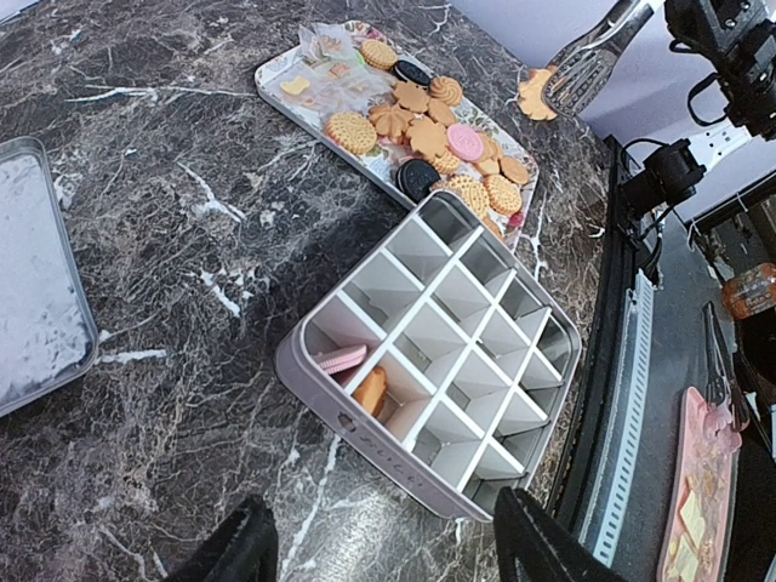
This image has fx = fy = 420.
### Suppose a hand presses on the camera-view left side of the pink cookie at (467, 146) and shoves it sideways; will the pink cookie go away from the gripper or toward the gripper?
away from the gripper

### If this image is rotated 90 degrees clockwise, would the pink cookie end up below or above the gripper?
below

